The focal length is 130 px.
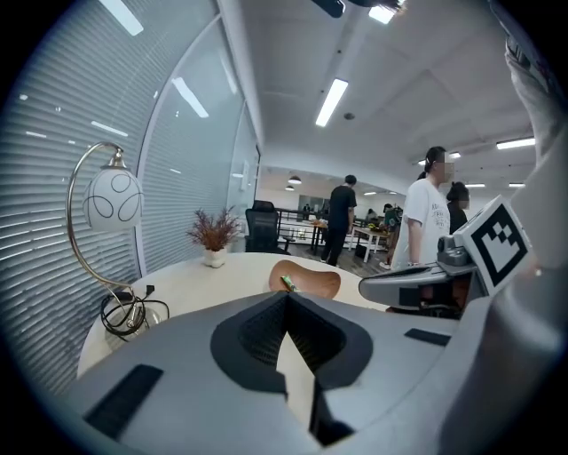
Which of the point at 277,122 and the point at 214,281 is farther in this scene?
the point at 277,122

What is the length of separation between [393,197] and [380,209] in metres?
0.693

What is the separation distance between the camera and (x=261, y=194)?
154.74 inches

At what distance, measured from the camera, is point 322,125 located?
2381 millimetres

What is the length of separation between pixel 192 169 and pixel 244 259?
0.662 m

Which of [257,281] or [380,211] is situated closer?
[257,281]

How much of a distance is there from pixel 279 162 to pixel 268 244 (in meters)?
2.432

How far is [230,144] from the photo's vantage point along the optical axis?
4.072 feet

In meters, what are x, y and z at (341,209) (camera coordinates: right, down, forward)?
(0.925, -0.286, 2.126)

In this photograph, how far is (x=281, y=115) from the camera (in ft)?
8.661

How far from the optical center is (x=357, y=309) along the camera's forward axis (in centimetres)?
7.2

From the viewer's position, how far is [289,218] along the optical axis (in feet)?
12.567

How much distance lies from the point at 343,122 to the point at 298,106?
1.229 m

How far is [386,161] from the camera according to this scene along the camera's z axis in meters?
3.215

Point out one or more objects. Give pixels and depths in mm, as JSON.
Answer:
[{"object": "dish", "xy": [312, 280], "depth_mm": 478}]

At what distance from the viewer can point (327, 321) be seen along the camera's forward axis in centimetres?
6.4

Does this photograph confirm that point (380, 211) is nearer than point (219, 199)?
No

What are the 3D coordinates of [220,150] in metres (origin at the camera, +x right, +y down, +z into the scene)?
(-0.594, -0.694, 1.060)
